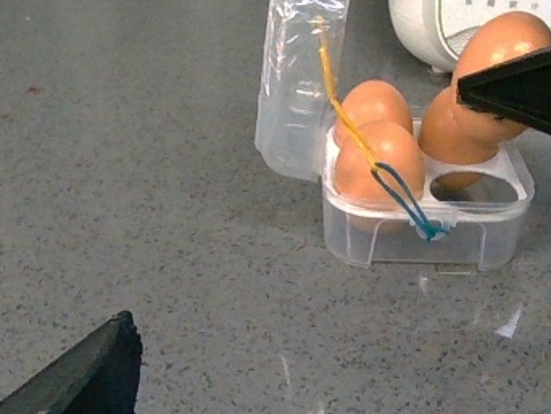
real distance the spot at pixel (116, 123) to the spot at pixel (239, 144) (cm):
9.0
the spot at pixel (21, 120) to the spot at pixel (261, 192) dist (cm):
19.0
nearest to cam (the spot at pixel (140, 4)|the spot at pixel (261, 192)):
spot at pixel (261, 192)
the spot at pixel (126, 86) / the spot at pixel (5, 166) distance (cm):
13.1
